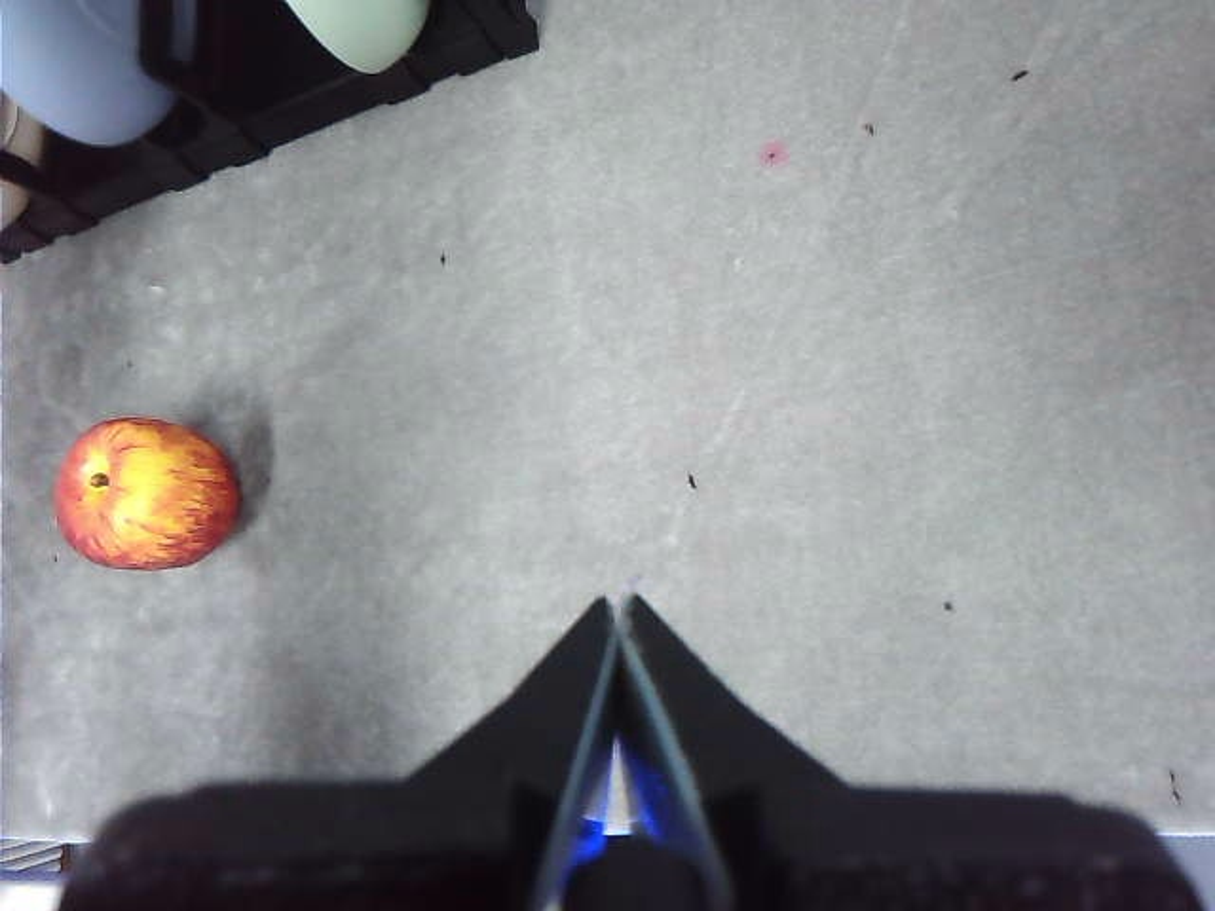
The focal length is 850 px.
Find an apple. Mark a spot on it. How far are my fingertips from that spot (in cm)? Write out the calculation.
Where the fingertips would meet: at (621, 617), depth ≈ 13.4 cm
Apple: at (147, 494), depth ≈ 38.3 cm
Ahead = object depth - fingertip depth = 38.3 - 13.4 = 24.9 cm
Right of the fingertips ≈ -21.2 cm
Down from the fingertips ≈ -0.7 cm
Distance = √(ahead² + right² + down²) = √(24.9² + (-21.2)² + (-0.7)²) = 32.7 cm
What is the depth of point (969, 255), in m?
0.302
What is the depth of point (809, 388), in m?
0.320
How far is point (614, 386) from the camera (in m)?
0.354
